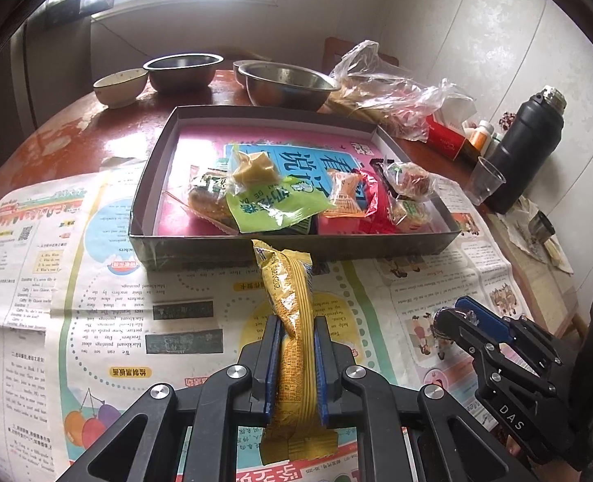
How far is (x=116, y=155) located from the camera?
24.8 cm

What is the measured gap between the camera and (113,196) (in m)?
0.202

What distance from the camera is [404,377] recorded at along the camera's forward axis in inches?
6.19

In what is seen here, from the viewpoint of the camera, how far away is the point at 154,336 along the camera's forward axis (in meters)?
0.138

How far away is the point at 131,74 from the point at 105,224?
0.404 metres

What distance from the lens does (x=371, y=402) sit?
61mm

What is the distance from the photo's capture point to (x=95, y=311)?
134 millimetres

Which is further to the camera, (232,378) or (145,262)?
(145,262)

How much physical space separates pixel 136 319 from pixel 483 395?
226 millimetres

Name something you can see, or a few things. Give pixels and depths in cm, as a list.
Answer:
- dark tray (157,175): 20.7 cm
- long yellow snack packet (291,305): 10.7 cm
- small ceramic bowl (120,86): 29.2 cm
- plastic bag (386,97): 36.0 cm

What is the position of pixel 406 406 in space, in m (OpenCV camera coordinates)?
(0.035, 0.051, 0.061)

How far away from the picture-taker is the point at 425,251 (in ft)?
0.781

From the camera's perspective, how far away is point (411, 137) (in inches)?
17.61

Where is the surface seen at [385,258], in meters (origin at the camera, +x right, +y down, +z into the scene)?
(0.085, 0.016, 0.231)

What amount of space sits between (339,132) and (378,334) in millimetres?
296

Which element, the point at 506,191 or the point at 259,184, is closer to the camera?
the point at 259,184

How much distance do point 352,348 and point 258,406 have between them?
4.57 inches

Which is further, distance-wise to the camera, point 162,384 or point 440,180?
point 440,180
